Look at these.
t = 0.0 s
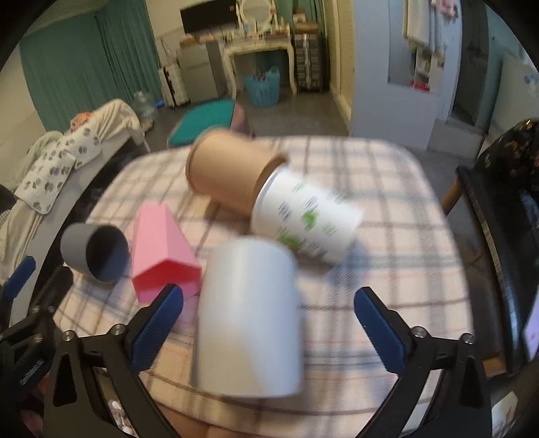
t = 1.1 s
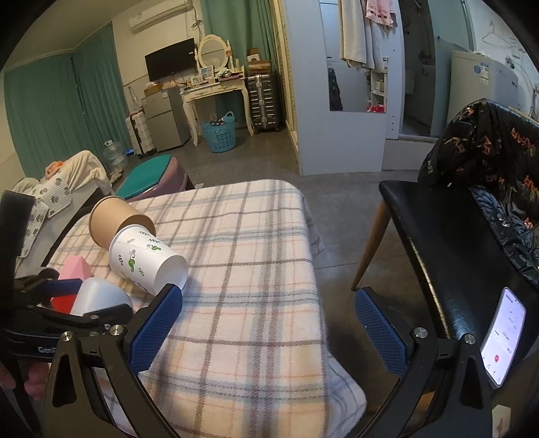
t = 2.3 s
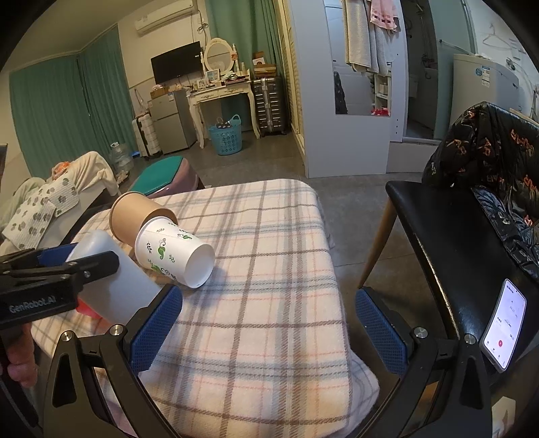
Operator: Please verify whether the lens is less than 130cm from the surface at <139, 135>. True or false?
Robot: false
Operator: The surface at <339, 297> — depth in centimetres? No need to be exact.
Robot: 20
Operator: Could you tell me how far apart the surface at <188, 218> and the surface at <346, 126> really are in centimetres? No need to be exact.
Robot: 121
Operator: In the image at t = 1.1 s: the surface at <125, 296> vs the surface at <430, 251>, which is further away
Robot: surface at <430, 251>
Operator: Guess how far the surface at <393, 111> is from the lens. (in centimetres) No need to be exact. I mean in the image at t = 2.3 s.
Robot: 106
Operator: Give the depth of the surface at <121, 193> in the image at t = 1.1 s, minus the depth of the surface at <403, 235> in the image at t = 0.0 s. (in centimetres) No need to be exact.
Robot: 37
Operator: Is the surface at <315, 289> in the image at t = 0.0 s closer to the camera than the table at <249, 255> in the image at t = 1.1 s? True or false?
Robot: true
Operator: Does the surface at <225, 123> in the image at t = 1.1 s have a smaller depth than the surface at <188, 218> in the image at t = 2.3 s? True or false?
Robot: false
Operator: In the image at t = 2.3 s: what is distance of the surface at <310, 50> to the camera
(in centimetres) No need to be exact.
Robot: 85
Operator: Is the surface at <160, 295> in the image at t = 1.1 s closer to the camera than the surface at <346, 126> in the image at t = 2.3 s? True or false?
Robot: true
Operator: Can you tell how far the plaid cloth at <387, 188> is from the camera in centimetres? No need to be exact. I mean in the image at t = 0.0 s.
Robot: 24
